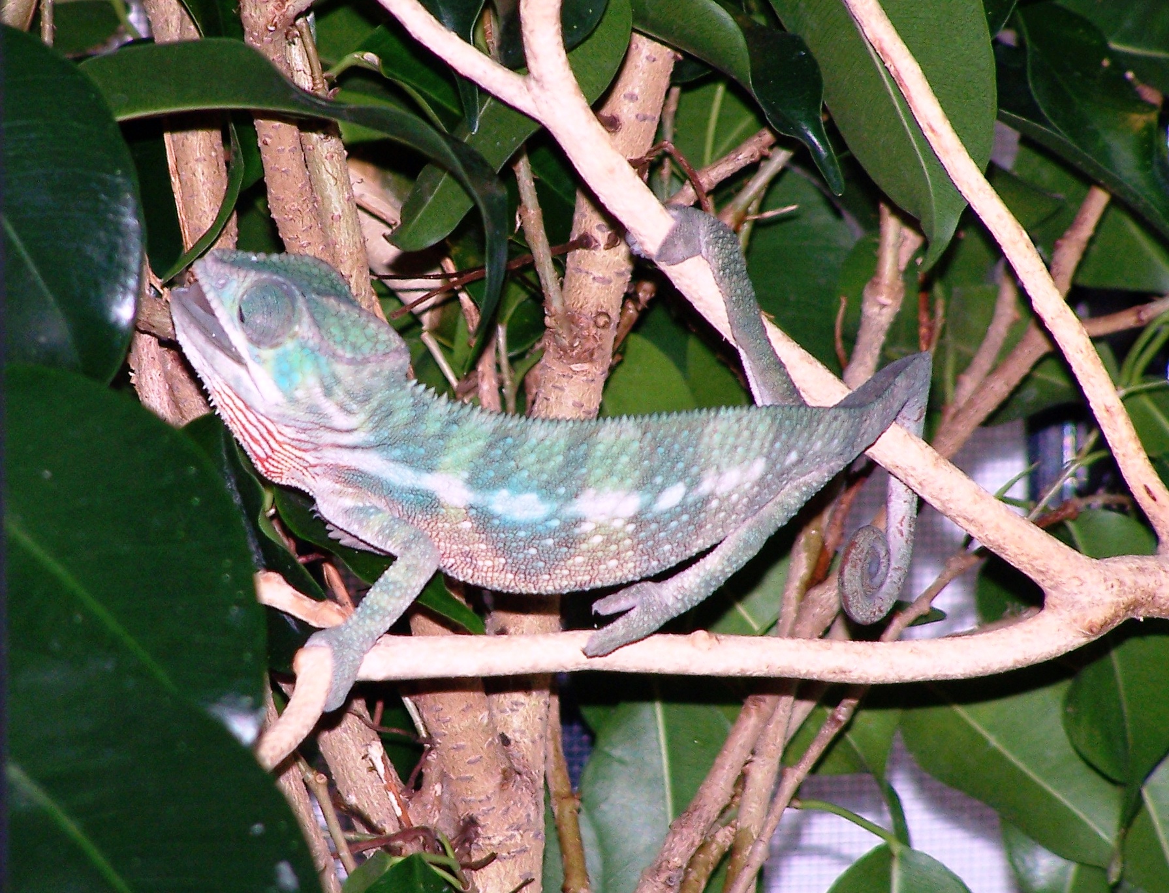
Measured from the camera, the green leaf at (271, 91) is 30.9 cm away.
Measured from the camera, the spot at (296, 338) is 32.5 cm away.
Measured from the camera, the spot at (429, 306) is 43.3 cm away.
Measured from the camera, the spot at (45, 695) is 24.9 cm away.
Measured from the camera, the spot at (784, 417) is 35.9 cm away.
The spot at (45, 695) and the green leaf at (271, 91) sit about 12.9 cm from each other.
